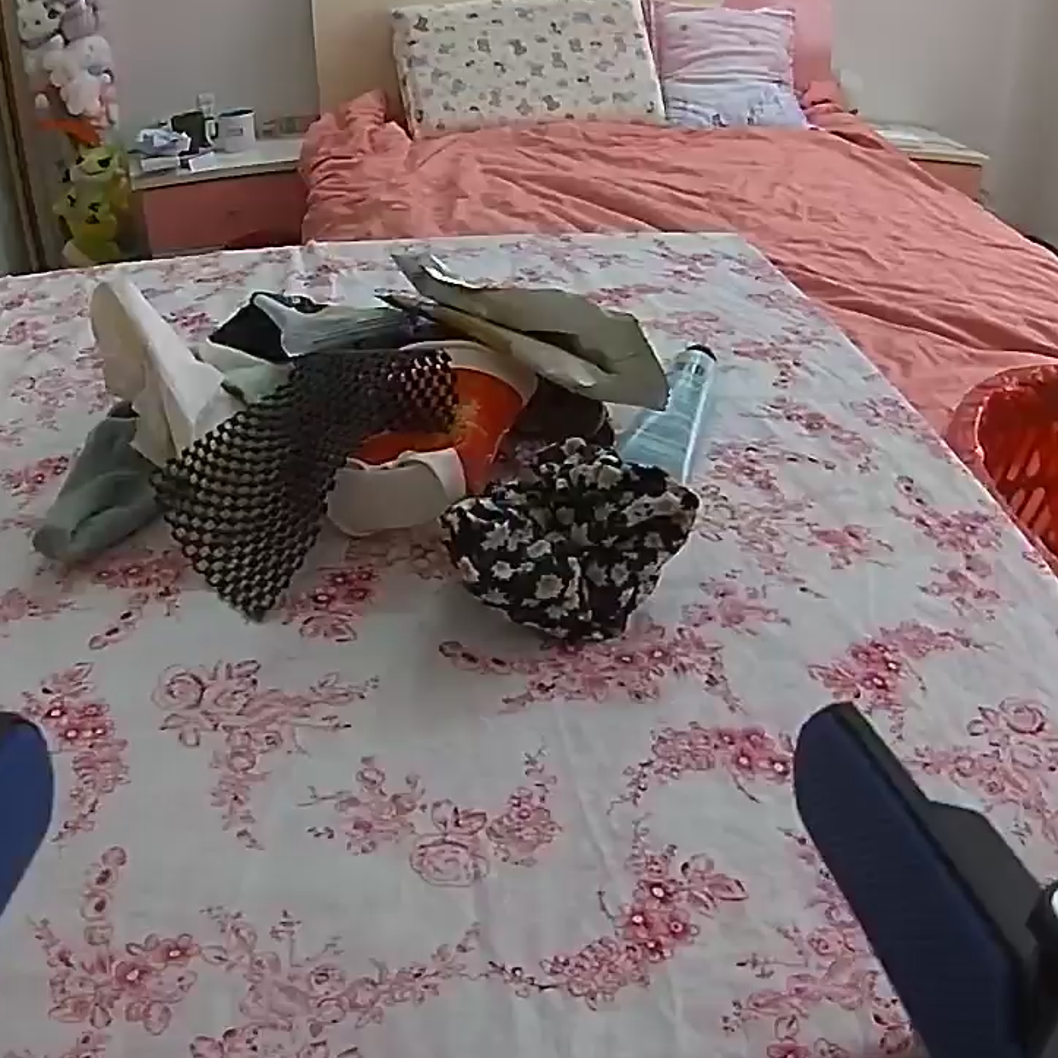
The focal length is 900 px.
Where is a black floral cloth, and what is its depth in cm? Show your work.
Pixel: (567, 548)
Endpoints: (496, 485), (652, 589)
Apparent size = sqrt((652 - 496)**2 + (589 - 485)**2) = 187 px
Real size ~ 6.5 cm
Distance = focal length * real size / apparent size = 900 * 6.5 / 187 = 31.3 cm
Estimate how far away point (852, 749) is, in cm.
9.1
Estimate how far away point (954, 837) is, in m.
0.074
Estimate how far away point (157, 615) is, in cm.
31.6
